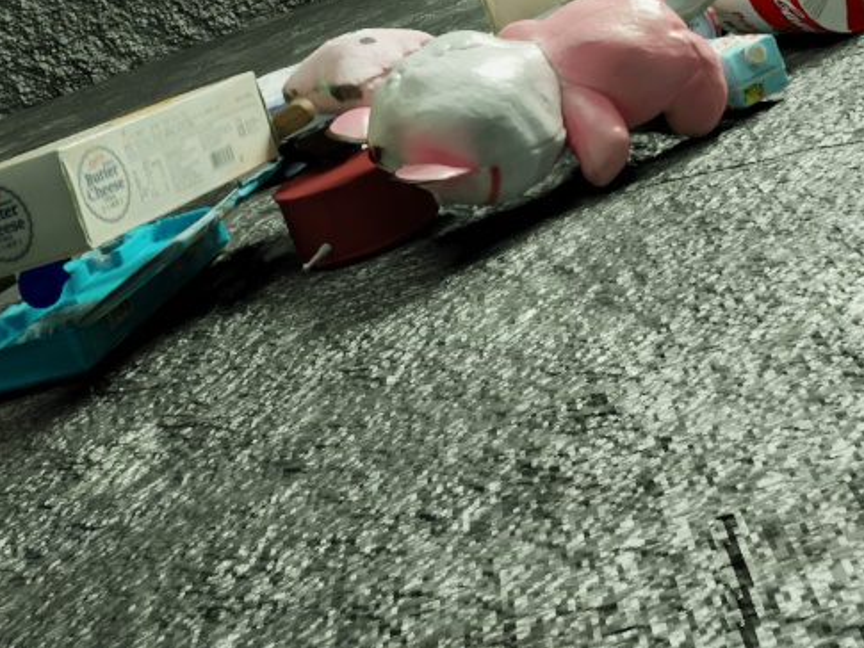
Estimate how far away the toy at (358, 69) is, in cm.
105.7
